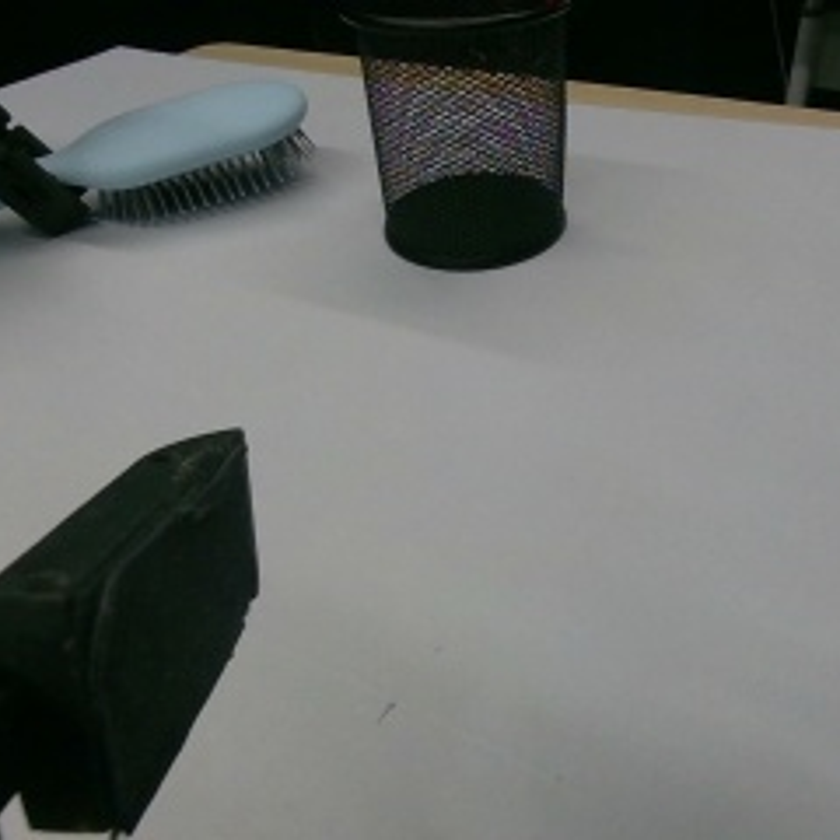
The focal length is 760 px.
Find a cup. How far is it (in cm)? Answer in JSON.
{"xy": [460, 57], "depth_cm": 26.5}
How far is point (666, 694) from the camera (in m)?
0.177
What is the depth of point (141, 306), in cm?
31.8
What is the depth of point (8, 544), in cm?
22.2
